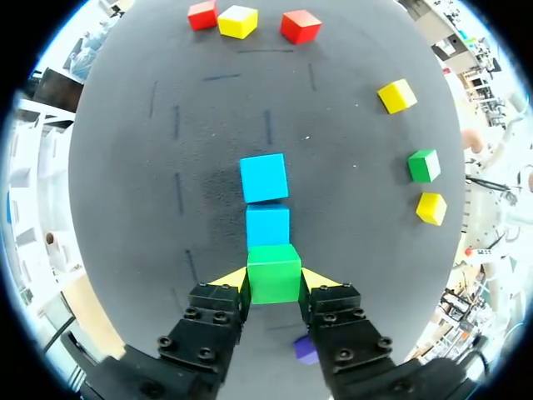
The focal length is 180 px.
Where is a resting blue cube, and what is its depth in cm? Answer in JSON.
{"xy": [263, 175], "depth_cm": 11.5}
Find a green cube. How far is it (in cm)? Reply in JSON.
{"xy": [275, 266], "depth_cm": 9.1}
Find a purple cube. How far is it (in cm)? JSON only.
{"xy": [304, 349], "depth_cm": 15.6}
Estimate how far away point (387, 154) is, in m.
0.154
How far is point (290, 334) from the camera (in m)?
0.170
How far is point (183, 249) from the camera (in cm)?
14.4
